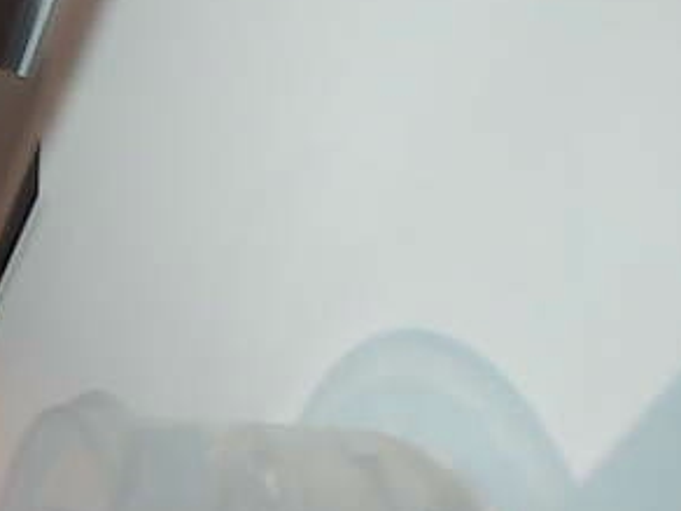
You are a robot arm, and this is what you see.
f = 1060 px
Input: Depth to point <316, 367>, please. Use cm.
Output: 29.1 cm.
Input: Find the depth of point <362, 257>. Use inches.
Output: 10.7 in.
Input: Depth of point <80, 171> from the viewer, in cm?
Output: 57.1 cm.
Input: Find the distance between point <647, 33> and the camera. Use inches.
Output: 7.3 in.
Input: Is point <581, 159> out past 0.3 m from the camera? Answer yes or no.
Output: No.
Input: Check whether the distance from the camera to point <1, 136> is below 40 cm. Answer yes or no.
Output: No.
